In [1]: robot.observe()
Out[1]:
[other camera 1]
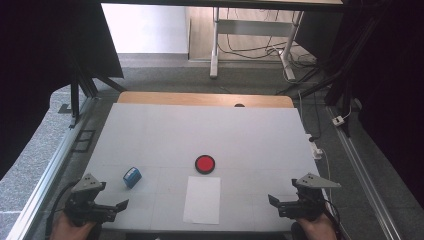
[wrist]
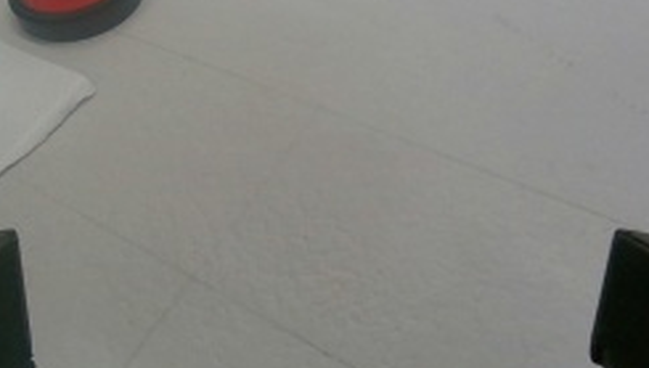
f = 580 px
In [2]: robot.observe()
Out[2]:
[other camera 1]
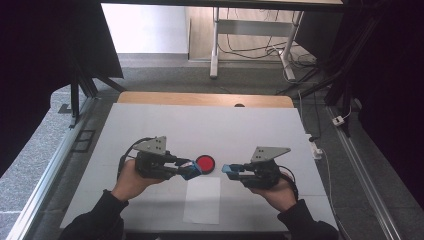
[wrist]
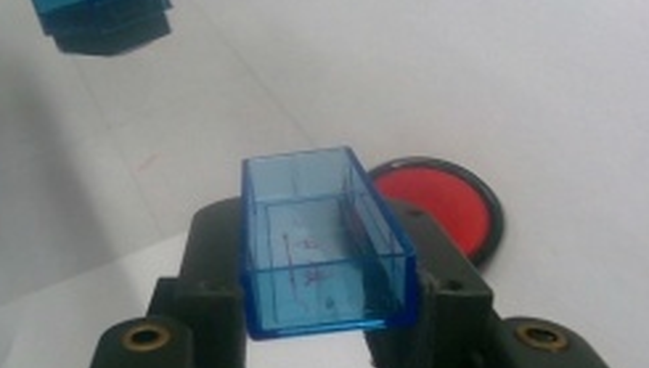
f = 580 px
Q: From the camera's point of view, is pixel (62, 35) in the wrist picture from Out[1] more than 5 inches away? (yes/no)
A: Yes
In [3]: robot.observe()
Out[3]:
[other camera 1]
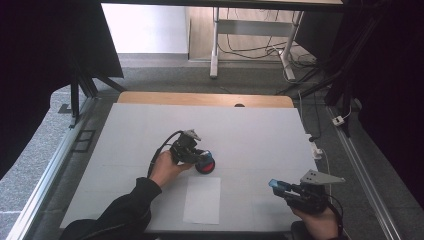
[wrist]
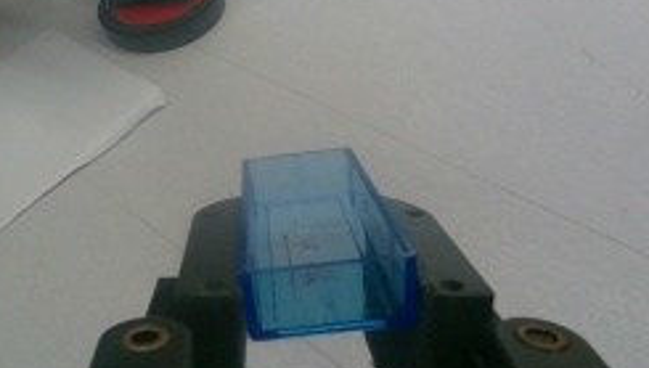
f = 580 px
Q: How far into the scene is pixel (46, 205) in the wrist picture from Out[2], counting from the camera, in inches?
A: 11.2 inches
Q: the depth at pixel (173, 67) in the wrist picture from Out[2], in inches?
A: 14.1 inches
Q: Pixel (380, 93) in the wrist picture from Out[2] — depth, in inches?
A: 13.1 inches
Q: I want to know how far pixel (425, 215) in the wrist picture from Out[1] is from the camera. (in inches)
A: 8.5 inches
